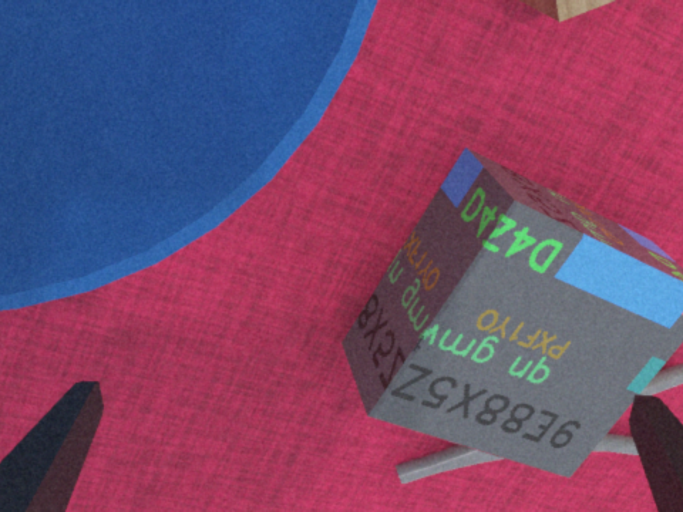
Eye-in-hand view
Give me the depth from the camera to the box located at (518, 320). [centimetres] 18.6 cm
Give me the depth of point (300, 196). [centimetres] 19.5 cm
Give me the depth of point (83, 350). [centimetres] 20.4 cm
